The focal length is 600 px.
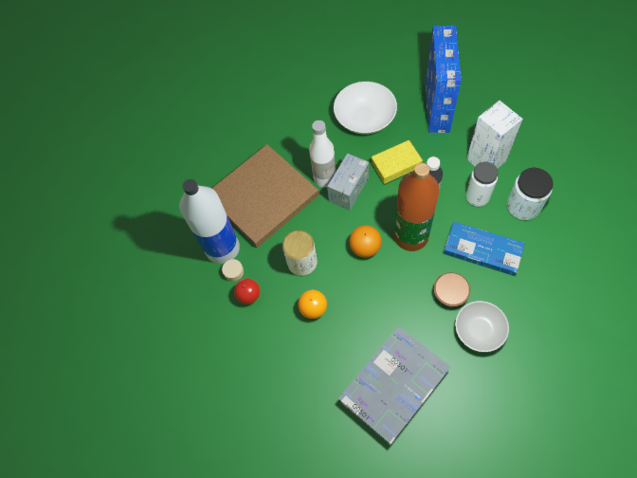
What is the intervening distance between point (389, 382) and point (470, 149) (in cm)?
63.6

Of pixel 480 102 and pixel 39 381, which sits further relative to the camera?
pixel 480 102

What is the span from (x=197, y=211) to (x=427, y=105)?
29.30 inches

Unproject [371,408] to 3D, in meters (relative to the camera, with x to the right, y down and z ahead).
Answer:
(0.114, 0.367, 1.287)

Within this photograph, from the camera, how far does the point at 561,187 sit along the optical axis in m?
1.520

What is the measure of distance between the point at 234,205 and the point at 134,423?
57.0 cm

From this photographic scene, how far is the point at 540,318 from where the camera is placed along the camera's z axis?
1.378 m

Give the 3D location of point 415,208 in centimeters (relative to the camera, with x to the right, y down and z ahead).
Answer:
(20.8, -6.6, 127.2)

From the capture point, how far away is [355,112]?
166.2 cm

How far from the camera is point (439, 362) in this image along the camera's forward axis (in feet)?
4.325

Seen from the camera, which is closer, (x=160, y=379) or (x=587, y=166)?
(x=160, y=379)

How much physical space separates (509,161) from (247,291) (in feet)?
2.508

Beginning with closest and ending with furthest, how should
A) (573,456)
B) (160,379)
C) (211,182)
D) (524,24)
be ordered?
(573,456), (160,379), (211,182), (524,24)

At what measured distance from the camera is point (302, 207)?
1.538 meters

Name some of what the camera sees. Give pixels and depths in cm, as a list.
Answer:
- can [451, 291]: 138.5 cm
- box [494, 136]: 140.6 cm
- bottle [209, 222]: 130.2 cm

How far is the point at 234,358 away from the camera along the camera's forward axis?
1390mm

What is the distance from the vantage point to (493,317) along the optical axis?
1.375 metres

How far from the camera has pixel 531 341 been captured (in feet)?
4.448
